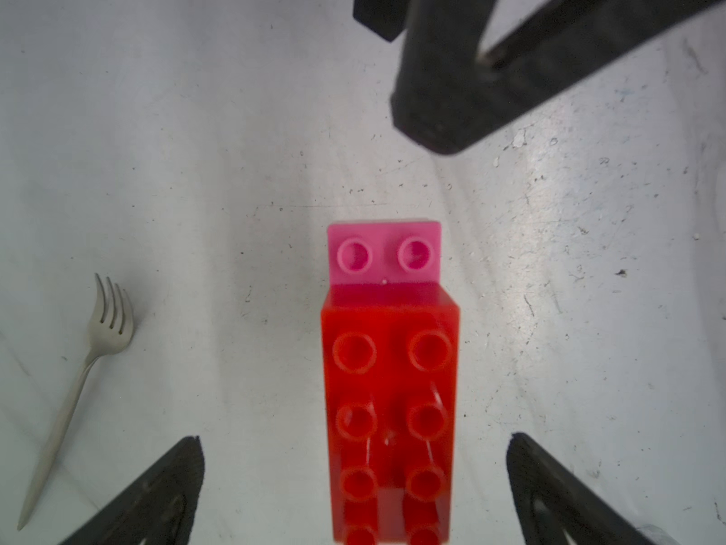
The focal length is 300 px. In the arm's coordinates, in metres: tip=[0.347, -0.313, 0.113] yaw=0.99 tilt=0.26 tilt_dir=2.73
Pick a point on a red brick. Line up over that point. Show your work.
Red brick: at (390, 400)
Spot straight below the gripper: (348, 446)
Error right in the picture ≈ 0.011 m
Error up in the picture ≈ 0.027 m
Picture right, in the arm's axes = (cos(yaw), sin(yaw)) = (cos(0.99), sin(0.99)) = (0.549, 0.836)
Picture up, in the arm's axes = (-sin(yaw), cos(yaw)) = (-0.836, 0.549)
Move = error right × picture right + error up × picture up = 0.011 × (0.549, 0.836) + 0.027 × (-0.836, 0.549) = (-0.017, 0.024) m
Goal = tip + move = (0.347, -0.313) + (-0.017, 0.024) = (0.330, -0.289) m
Distance to move = √((-0.017)² + 0.024²) = 0.029 m
Lined up before moving (within 0.02 m)? 0.029 ≥ 0.02, so no
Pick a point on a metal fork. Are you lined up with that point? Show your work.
Metal fork: at (86, 373)
Spot straight below the gripper: (348, 446)
Error right in the picture ≈ -0.163 m
Error up in the picture ≈ -0.025 m (as if seen from straight overhead; perspective puts the point's pixel above the landing spot)
Picture right, in the arm's axes = (cos(yaw), sin(yaw)) = (cos(0.99), sin(0.99)) = (0.549, 0.836)
Picture up, in the arm's axes = (-sin(yaw), cos(yaw)) = (-0.836, 0.549)
Move = error right × picture right + error up × picture up = -0.163 × (0.549, 0.836) + (-0.025) × (-0.836, 0.549) = (-0.069, -0.150) m
Goal = tip + move = (0.347, -0.313) + (-0.069, -0.150) = (0.278, -0.463) m
Distance to move = √((-0.069)² + (-0.150)²) = 0.165 m
Lined up (within 0.02 m)? 0.165 ≥ 0.02, so no
